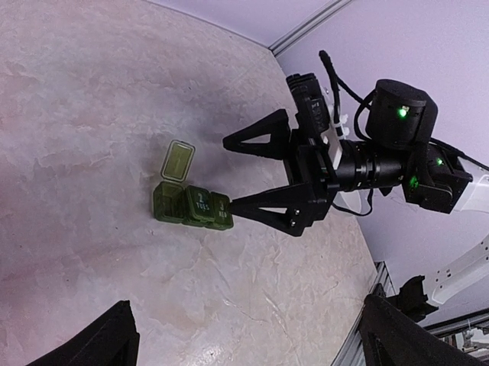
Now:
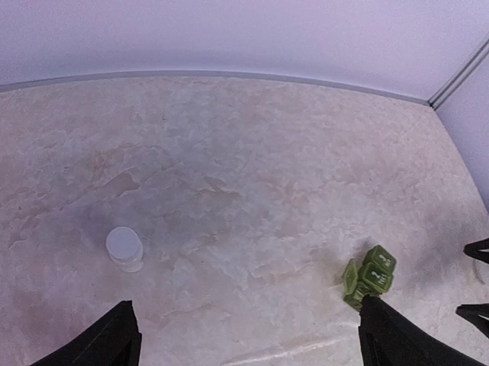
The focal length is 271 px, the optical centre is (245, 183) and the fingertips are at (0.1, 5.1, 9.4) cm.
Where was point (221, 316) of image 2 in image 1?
[2, 213]
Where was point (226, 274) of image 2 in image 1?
[10, 162]
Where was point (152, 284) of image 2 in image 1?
out of view
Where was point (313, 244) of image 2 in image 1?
[115, 137]
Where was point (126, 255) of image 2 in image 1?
out of view
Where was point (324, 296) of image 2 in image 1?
[127, 195]
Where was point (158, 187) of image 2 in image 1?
out of view
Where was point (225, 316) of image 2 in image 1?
[5, 213]
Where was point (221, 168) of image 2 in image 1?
[25, 54]
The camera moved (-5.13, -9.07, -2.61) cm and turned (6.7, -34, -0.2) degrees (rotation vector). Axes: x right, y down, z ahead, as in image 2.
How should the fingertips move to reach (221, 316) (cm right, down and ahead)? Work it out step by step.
In image 1: (2, 213)
Lens distortion: too large to triangulate
Estimated depth ≈ 25.4 cm
Right of the camera ≈ -2.4 cm
Down from the camera ≈ 13.6 cm
From the fingertips = (right, down, depth) - fingertips = (-2.4, 13.6, 25.4) - (0.1, 5.1, 9.4) = (-2.5, 8.5, 16.0) cm
If I closed now, would that point be between the fingertips? no
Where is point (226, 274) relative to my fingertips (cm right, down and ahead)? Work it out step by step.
In image 1: (10, 162)
Lens distortion: too large to triangulate
Estimated depth ≈ 27.7 cm
Right of the camera ≈ -2.0 cm
Down from the camera ≈ 9.7 cm
From the fingertips = (right, down, depth) - fingertips = (-2.0, 9.7, 27.7) - (0.1, 5.1, 9.4) = (-2.1, 4.6, 18.3) cm
If I closed now, would that point be between the fingertips? no
